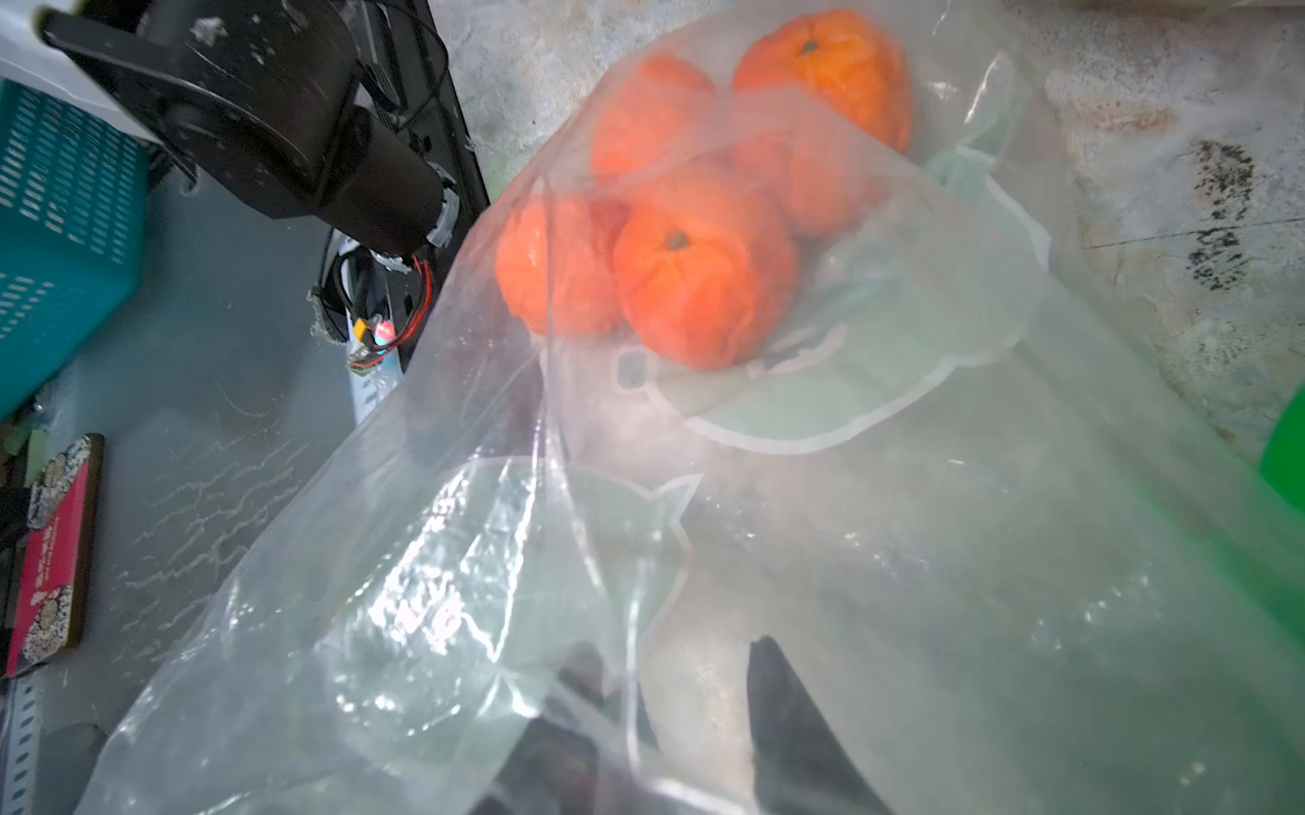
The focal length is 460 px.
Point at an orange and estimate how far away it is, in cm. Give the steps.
Pixel: (704, 244)
Edge pixels: (621, 233), (790, 300)
Size in pixels = sqrt((790 - 621)^2 + (300 - 233)^2) = 182 px
Real size ≈ 7.4 cm
Distance from the camera = focal length * real size / size in pixels = 460 * 7.4 / 182 = 18.7 cm
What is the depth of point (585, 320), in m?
0.209
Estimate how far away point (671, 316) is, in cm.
18.1
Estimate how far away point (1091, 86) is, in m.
0.190
